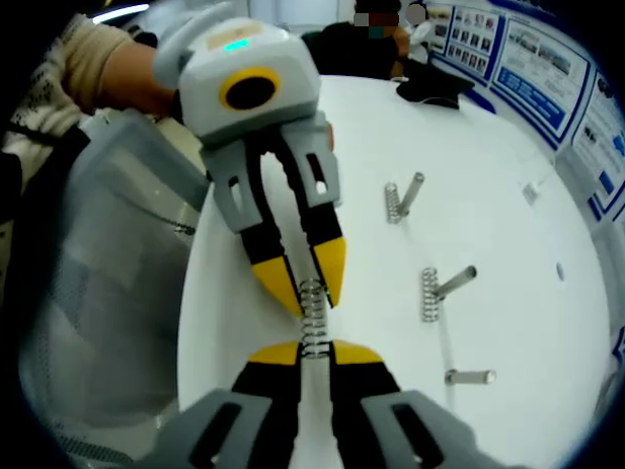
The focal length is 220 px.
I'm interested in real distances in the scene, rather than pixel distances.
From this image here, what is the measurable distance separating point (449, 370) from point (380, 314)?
0.307 ft

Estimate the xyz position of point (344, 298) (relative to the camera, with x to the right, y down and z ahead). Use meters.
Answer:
(0.029, 0.056, 0.182)

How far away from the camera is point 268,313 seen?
17.4 cm

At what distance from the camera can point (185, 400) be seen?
12.3cm

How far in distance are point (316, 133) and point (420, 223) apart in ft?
0.551

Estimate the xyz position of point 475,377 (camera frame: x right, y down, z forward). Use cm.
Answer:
(12.5, 10.9, 9.9)

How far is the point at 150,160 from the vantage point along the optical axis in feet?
0.622

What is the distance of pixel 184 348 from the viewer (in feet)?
0.494

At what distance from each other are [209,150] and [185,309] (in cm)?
14.9

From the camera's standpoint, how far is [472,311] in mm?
167

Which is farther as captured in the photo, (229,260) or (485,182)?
(485,182)

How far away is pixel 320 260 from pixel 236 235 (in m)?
0.124

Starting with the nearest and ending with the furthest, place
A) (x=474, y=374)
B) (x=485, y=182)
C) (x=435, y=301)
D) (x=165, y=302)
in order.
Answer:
(x=474, y=374)
(x=435, y=301)
(x=165, y=302)
(x=485, y=182)

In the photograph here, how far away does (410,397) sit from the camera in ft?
0.155

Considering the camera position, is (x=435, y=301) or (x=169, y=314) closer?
(x=435, y=301)

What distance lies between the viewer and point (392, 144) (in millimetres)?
312

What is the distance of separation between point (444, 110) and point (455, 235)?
0.458m

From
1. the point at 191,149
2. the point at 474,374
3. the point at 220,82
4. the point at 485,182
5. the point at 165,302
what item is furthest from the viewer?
the point at 191,149

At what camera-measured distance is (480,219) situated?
0.233 meters

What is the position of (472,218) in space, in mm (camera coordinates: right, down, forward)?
(219, -24, 232)

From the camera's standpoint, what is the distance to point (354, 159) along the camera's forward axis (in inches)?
11.20

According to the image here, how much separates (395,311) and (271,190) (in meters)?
0.190
